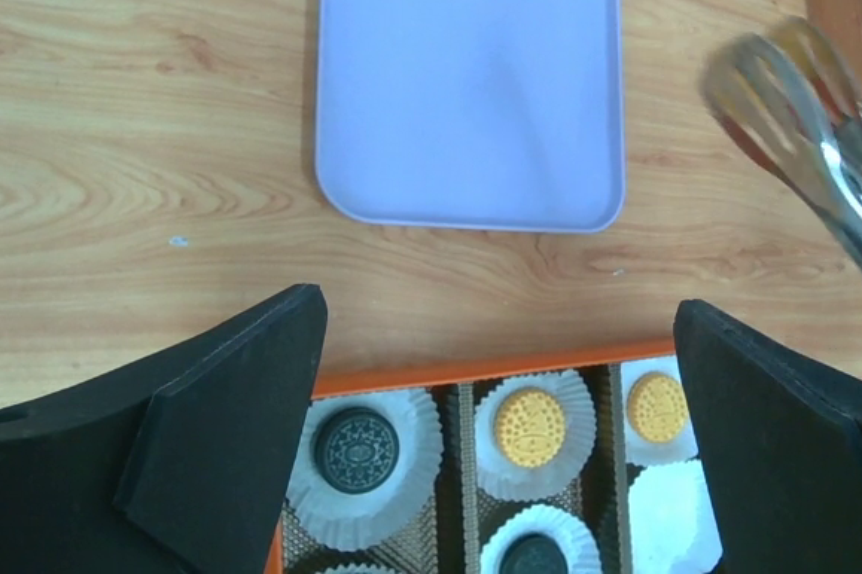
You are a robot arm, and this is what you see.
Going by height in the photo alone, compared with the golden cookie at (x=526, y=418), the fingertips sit higher.
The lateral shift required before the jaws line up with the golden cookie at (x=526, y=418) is 1.8 cm right.
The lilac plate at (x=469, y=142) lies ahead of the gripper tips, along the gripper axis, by 23.1 cm.
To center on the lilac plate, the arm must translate left.
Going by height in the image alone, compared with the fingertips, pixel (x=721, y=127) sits higher.
